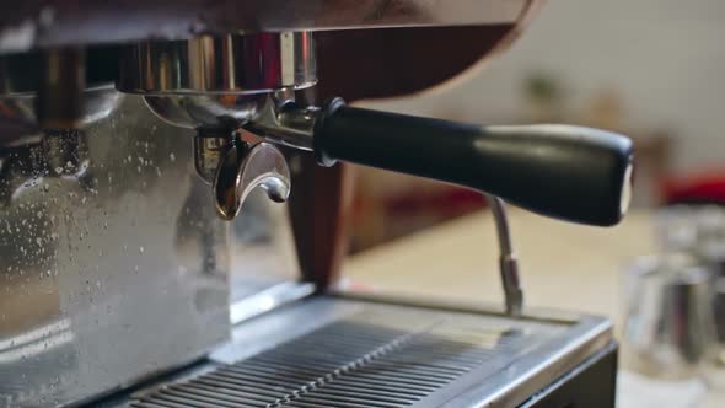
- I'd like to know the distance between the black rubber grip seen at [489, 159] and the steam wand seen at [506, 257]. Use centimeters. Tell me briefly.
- Around 24.8 centimeters.
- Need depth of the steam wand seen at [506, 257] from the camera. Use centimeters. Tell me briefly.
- The steam wand seen at [506, 257] sits about 78.3 centimeters away.
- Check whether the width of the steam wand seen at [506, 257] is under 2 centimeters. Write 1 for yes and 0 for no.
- 1
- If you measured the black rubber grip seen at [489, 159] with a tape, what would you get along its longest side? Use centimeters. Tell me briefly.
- 10.9 centimeters, roughly.
